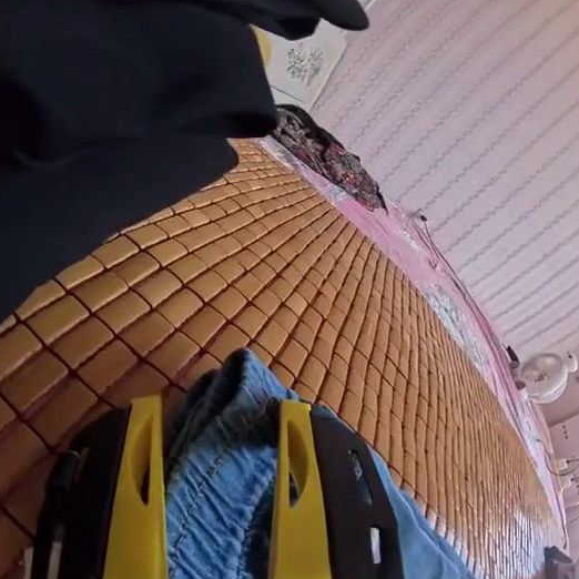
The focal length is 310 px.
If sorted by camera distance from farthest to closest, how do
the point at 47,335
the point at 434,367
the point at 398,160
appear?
the point at 398,160
the point at 434,367
the point at 47,335

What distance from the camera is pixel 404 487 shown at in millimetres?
291

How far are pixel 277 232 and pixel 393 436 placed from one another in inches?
13.32

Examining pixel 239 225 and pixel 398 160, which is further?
pixel 398 160

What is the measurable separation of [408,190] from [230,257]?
6.158ft

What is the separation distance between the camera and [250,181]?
1.972 feet

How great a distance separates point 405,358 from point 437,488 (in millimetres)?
217

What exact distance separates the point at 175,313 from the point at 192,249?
0.107 metres

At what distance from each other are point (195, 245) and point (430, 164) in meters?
1.934

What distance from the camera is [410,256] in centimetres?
114.0

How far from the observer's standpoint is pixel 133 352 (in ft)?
0.638

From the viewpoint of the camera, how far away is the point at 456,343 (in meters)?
0.854

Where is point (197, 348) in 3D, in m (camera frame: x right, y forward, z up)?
(-0.072, 0.236, -0.045)

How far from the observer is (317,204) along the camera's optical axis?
0.783 m

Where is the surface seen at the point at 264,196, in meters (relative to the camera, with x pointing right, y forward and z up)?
(-0.041, 0.585, 0.173)

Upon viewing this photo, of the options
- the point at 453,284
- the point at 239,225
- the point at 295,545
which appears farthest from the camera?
the point at 453,284

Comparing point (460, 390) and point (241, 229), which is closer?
point (241, 229)

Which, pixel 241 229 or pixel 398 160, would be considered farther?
pixel 398 160

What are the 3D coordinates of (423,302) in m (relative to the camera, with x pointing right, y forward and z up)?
(0.361, 0.831, -0.017)

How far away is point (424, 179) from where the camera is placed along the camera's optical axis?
188.5cm

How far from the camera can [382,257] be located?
2.718 feet

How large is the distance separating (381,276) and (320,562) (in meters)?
0.686

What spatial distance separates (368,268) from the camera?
2.227 ft
